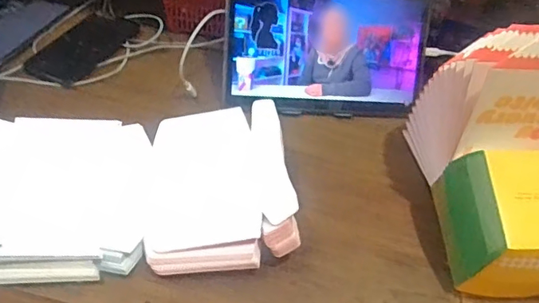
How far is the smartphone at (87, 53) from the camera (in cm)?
68.2
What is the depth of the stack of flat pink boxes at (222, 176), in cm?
50.0
